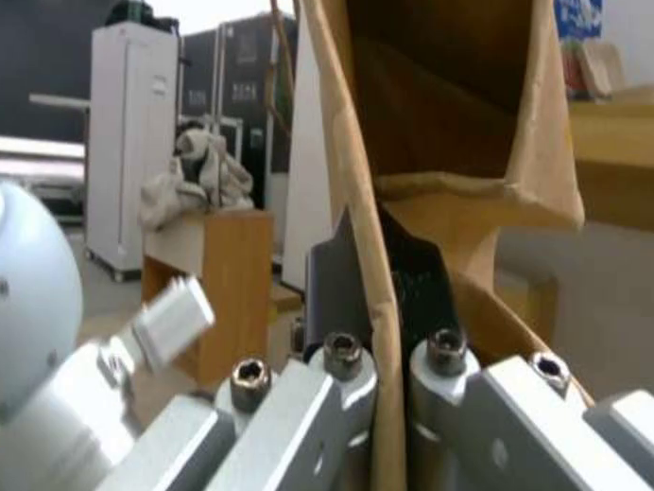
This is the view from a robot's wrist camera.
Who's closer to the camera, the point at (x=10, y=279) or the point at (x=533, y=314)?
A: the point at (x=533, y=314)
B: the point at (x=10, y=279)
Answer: B
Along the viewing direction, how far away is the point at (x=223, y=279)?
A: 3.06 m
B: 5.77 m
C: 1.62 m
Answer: C
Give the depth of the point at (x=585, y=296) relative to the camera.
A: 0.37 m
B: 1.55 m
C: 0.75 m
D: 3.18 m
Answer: B
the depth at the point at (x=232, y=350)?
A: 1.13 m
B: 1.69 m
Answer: B
